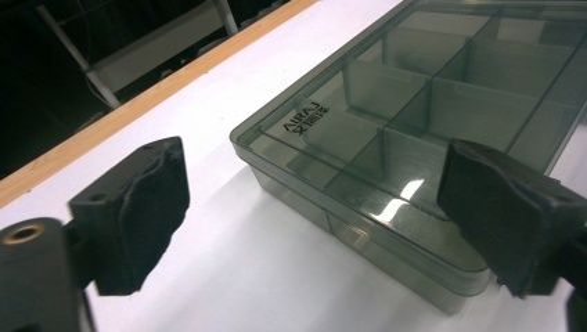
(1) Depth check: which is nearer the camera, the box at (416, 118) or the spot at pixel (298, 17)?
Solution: the box at (416, 118)
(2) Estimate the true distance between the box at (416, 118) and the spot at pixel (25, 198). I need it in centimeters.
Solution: about 31.6 centimeters
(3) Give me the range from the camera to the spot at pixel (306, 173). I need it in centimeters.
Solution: about 13.5 centimeters
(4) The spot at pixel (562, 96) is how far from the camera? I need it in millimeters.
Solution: about 125 millimeters
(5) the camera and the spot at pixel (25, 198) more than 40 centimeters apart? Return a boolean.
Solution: false
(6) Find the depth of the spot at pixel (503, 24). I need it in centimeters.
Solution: about 20.7 centimeters
